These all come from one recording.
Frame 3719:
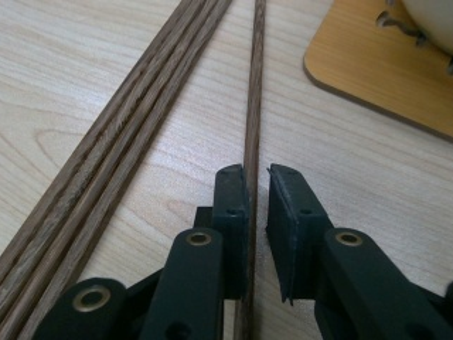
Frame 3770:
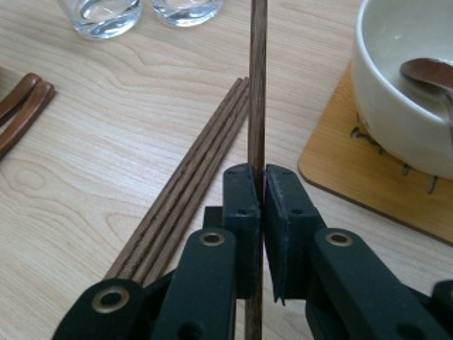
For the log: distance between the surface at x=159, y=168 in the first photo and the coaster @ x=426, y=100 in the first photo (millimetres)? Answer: 112 mm
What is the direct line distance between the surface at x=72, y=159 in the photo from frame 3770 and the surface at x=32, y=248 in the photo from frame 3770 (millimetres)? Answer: 62 mm
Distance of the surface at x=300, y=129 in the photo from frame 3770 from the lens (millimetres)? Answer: 202 mm
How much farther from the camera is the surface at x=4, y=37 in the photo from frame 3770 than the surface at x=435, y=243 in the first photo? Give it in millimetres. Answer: 174 mm
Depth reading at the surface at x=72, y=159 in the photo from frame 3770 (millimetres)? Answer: 210 mm
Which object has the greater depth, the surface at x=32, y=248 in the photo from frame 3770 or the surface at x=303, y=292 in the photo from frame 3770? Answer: the surface at x=32, y=248 in the photo from frame 3770
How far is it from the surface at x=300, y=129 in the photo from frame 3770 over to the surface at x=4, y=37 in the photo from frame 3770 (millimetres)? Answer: 283 mm
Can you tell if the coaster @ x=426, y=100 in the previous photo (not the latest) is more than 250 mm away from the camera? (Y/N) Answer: N
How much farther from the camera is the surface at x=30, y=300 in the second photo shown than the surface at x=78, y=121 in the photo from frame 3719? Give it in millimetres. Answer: 34 mm
